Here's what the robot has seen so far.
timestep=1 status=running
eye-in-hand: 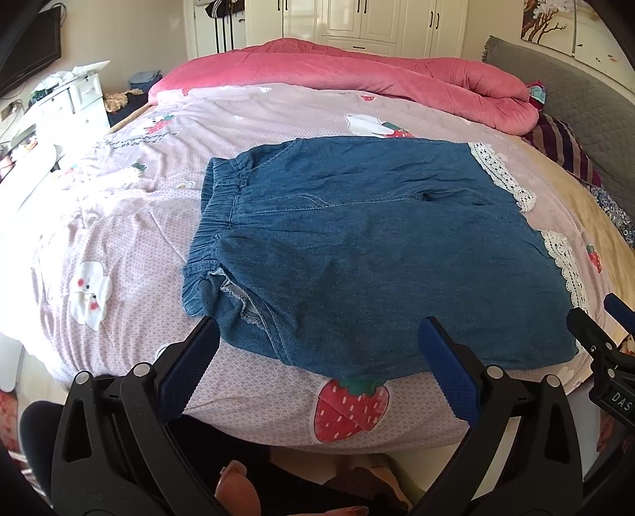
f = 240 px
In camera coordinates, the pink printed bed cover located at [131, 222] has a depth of 25 centimetres.
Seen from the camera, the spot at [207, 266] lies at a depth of 19 centimetres.
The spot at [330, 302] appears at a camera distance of 18 centimetres.
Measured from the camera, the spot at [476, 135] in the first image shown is 48 centimetres away.
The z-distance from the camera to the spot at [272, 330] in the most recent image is 16 centimetres.
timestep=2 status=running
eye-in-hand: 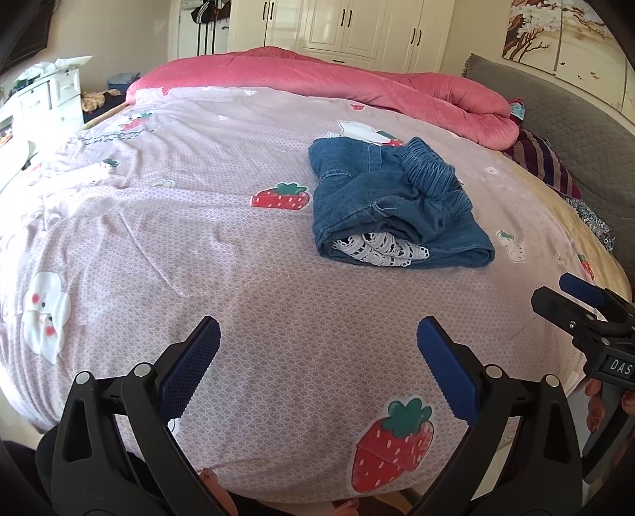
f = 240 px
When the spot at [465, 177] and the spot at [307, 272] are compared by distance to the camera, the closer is the spot at [307, 272].
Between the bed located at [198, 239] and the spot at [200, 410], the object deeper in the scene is the bed located at [198, 239].
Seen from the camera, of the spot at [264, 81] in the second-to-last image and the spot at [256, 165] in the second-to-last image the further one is the spot at [264, 81] in the second-to-last image.
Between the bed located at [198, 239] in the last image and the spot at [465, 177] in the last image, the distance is 45 centimetres.
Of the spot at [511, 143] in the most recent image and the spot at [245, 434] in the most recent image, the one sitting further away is the spot at [511, 143] in the most recent image.
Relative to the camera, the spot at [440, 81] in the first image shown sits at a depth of 60 centimetres.
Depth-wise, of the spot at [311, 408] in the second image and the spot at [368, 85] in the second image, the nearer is the spot at [311, 408] in the second image.
